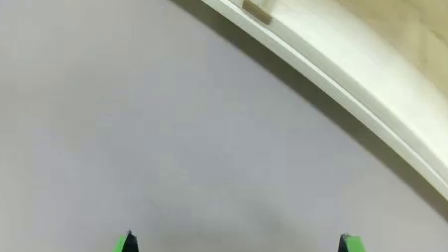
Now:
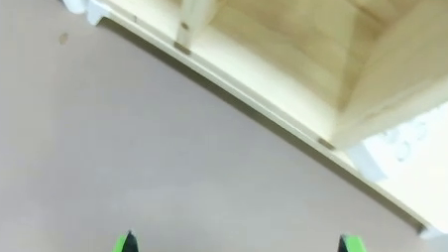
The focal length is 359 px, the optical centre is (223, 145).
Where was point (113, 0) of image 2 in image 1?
out of view
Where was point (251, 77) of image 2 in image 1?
[370, 75]
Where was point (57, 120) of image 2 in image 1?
[46, 115]
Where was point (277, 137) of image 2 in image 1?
[383, 168]
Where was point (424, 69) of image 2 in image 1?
out of view
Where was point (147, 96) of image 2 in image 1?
[189, 87]
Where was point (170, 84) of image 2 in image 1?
[229, 71]
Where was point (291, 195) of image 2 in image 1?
out of view
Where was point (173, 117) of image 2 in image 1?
[230, 124]
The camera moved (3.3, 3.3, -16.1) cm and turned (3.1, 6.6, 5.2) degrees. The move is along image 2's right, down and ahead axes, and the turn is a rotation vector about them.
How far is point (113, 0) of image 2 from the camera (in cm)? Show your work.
Match in image 1: out of view, so can't triangulate
Estimated depth ≈ 36.4 cm
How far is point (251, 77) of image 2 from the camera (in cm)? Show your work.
Match in image 1: (370, 75)
Lens distortion: too large to triangulate
Estimated depth ≈ 37.7 cm
